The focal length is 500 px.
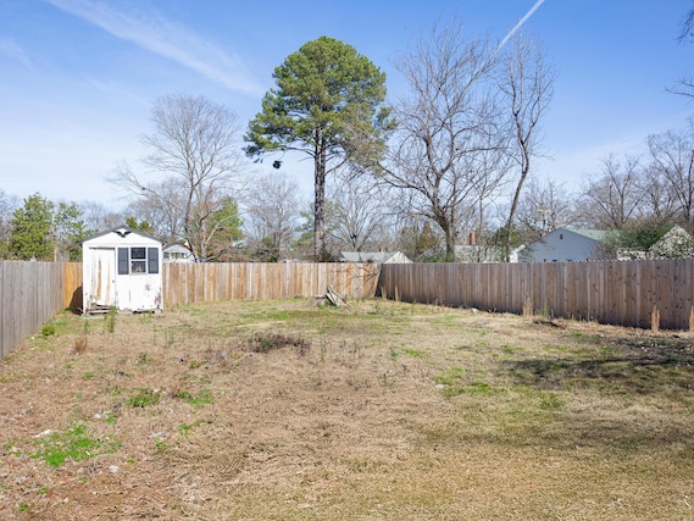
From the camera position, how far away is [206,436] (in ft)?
13.4

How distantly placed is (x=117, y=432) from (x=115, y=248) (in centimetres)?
1073

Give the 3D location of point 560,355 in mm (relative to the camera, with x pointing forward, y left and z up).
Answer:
(7465, -3163, -1408)

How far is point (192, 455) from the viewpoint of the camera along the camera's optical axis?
12.1 ft

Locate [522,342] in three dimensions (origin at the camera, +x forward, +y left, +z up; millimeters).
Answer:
(8817, -3074, -1428)

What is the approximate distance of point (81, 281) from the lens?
15.6 metres

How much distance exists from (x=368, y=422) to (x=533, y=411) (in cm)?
155

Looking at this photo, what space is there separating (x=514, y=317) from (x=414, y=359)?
6.41 m

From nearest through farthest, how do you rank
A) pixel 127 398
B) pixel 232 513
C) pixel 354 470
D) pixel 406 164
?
pixel 232 513, pixel 354 470, pixel 127 398, pixel 406 164

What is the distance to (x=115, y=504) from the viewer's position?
9.50ft

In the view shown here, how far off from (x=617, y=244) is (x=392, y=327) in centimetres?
1303

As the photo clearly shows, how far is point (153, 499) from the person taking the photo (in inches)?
117

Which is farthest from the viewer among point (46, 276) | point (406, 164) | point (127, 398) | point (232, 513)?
point (406, 164)

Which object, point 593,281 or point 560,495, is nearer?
point 560,495

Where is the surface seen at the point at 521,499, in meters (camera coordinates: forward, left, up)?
(2.90, -1.00, -1.38)

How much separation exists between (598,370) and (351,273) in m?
14.3

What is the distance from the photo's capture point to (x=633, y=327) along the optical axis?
10524 millimetres

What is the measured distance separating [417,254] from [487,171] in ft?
30.2

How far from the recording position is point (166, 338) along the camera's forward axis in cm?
918

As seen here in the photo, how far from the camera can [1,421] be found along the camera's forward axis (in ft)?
13.9

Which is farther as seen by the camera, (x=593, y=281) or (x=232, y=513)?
(x=593, y=281)

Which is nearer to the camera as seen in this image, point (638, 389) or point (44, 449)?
point (44, 449)

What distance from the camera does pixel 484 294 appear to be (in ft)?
49.0
